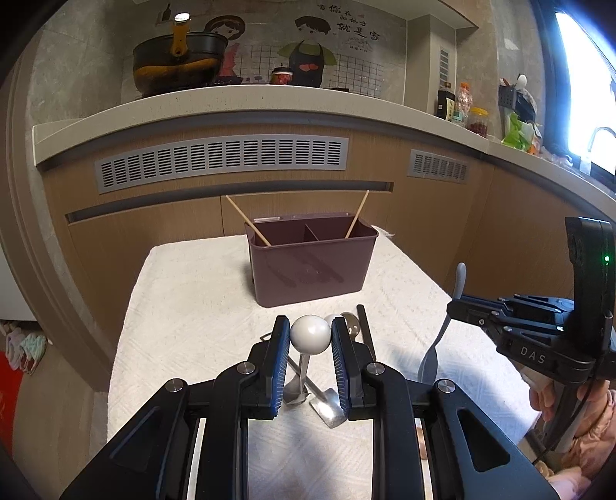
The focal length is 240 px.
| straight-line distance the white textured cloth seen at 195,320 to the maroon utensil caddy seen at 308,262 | 18.4 centimeters |
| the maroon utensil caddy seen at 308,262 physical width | 17.9 centimeters |
